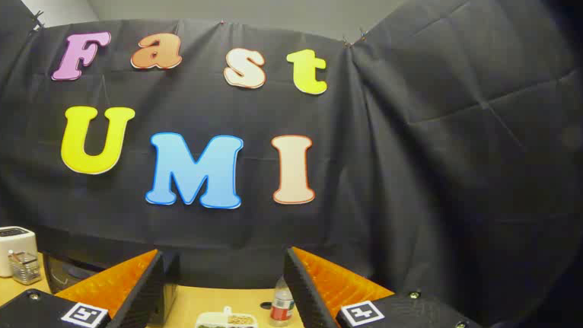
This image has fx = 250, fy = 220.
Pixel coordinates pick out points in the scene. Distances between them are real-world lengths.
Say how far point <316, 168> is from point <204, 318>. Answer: 27.8 inches
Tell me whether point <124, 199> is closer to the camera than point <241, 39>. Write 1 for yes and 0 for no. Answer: 1
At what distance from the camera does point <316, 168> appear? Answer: 37.7 inches
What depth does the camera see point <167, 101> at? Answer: 32.4 inches
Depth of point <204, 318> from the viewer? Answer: 18.4 inches
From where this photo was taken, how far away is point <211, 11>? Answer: 81.2 inches
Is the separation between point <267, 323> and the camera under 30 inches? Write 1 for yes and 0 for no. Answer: 1
